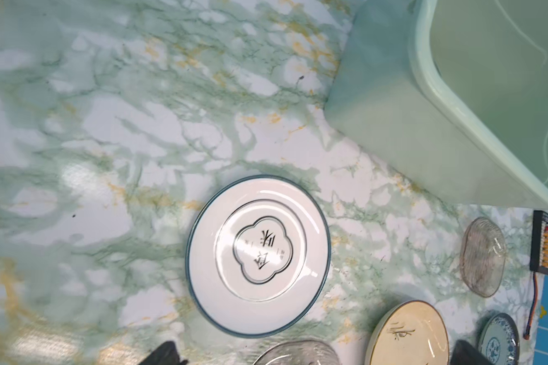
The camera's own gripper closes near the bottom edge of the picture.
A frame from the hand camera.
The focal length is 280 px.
The picture puts the clover-marked white plate at 259,240 at a depth of thirty-five centimetres.
